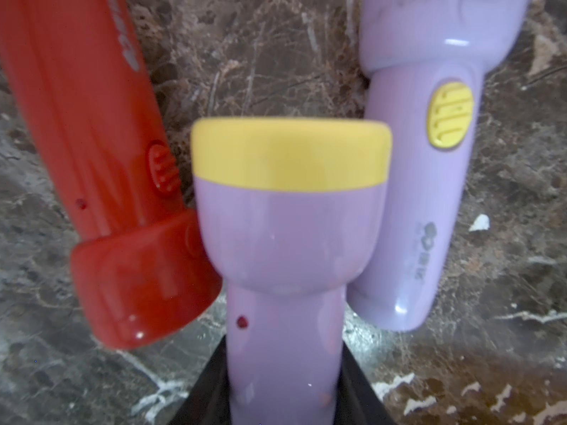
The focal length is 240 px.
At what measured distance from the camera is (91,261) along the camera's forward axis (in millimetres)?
72

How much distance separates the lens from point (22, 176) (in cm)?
10.1

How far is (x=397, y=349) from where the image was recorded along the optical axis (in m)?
0.137

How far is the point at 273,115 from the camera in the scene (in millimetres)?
102

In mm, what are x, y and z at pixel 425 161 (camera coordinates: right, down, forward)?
(44, -15, 74)

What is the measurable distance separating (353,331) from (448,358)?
0.062 meters

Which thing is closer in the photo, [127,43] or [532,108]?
[127,43]

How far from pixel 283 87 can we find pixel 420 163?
61 mm

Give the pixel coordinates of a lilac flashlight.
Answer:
(288, 239)

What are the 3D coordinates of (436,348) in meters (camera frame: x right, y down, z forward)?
(0.089, 0.074, 0.139)

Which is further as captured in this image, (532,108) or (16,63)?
(532,108)

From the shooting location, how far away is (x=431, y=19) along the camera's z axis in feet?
0.206

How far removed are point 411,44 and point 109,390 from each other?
0.196 m

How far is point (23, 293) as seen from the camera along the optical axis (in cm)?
11.2

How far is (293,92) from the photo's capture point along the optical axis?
0.332ft

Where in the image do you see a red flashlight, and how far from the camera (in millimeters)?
[97, 147], 69 millimeters

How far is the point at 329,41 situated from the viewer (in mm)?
98

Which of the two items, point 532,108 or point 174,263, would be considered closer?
point 174,263

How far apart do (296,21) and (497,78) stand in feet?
0.302
